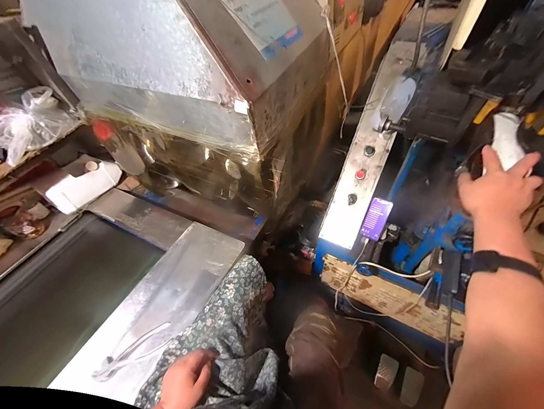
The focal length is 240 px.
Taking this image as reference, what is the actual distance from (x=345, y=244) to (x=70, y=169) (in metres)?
1.165

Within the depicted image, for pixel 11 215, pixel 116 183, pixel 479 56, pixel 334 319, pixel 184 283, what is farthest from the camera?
pixel 334 319

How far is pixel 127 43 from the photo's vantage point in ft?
1.880

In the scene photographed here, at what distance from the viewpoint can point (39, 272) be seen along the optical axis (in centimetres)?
80.6

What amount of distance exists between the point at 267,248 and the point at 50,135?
2.780 ft

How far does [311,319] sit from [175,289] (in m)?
0.400

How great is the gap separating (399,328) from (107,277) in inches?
49.40

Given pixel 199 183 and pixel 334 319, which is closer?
pixel 199 183

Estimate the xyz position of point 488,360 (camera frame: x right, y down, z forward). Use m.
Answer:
(0.233, 0.167, 0.253)

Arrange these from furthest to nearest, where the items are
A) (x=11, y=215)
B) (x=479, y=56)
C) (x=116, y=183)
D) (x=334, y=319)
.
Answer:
(x=334, y=319), (x=116, y=183), (x=11, y=215), (x=479, y=56)

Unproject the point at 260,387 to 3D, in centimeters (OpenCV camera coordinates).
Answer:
(-2.8, 43.3, 56.1)

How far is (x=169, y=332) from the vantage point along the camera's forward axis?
24.41 inches

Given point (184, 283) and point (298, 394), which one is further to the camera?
point (184, 283)

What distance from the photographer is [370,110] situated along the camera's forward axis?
2.719 ft

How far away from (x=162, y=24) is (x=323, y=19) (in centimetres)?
47.0

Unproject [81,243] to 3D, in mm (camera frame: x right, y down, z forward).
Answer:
(-701, 143, 870)

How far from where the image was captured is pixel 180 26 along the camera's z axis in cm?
48.7

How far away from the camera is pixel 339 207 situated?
2.883ft

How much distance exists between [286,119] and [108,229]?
766mm

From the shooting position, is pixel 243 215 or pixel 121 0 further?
pixel 243 215

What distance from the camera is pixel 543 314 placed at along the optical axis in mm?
270

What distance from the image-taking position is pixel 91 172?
36.60 inches

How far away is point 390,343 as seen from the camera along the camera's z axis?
3.984ft
